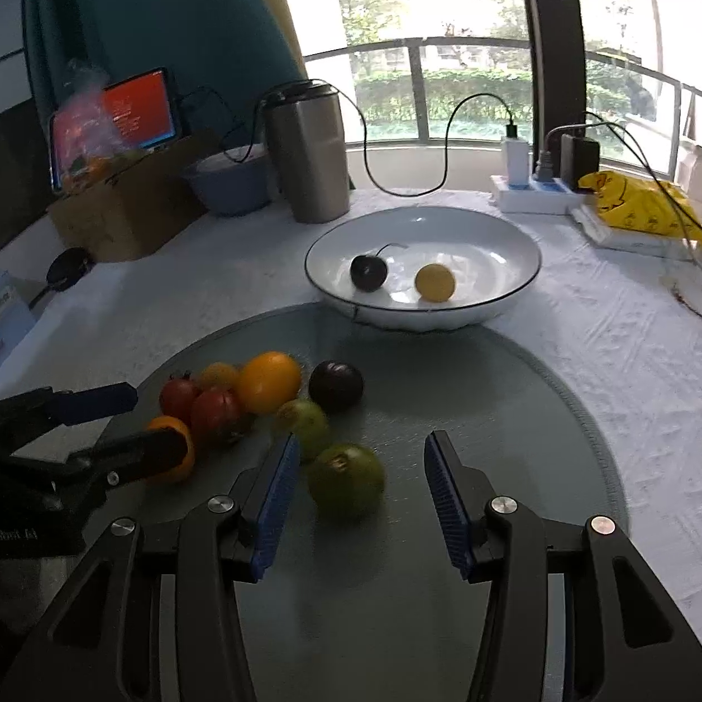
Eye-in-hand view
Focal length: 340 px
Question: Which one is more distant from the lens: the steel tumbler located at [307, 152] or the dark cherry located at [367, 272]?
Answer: The steel tumbler is deeper.

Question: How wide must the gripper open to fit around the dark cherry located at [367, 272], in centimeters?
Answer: Around 2.7 centimeters, I'd say.

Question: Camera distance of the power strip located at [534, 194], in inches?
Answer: Roughly 12.9 inches.

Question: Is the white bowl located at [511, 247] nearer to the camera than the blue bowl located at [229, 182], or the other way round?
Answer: The white bowl is closer to the camera.

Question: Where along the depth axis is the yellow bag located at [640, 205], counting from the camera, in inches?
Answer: Depth: 9.0 inches.

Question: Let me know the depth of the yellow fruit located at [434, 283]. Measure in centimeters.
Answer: It's 22.3 centimeters away.

